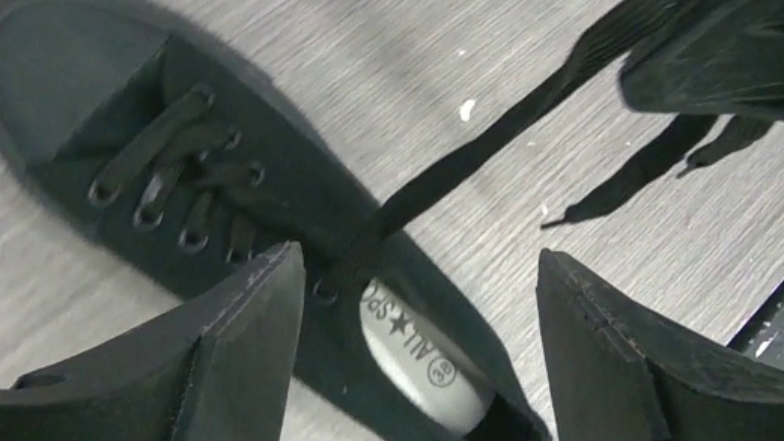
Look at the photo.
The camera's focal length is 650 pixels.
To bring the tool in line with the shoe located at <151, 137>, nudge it left.
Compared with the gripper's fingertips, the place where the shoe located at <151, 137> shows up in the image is higher.
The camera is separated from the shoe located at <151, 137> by 8.6 inches.
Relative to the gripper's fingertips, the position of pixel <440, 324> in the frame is lower.
